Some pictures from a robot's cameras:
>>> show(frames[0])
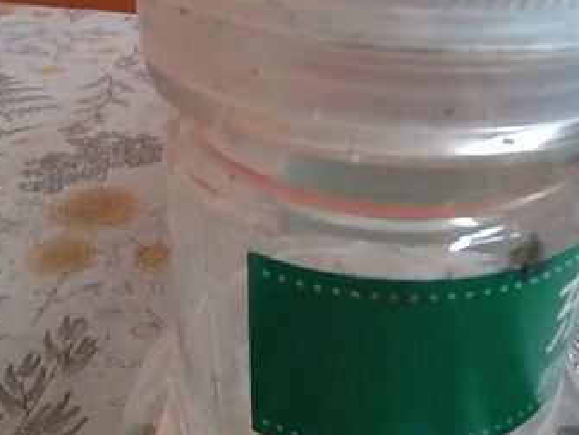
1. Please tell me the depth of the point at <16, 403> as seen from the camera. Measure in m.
0.215 m.
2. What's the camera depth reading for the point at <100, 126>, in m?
0.409 m.
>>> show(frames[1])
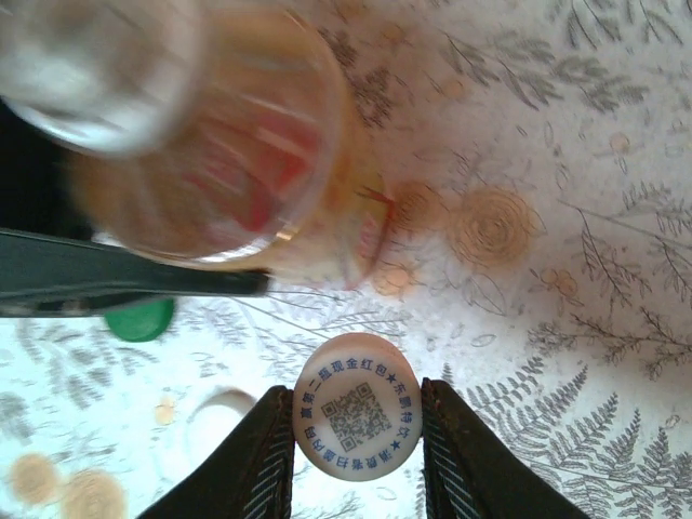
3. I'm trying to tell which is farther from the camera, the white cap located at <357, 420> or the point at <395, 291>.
The point at <395, 291>.
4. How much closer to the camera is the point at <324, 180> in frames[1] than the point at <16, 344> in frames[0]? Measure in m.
0.151 m.
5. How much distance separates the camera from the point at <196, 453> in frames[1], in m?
0.226 m.
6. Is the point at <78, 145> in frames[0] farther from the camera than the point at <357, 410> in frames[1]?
Yes.
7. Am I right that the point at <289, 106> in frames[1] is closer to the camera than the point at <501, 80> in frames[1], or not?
Yes.
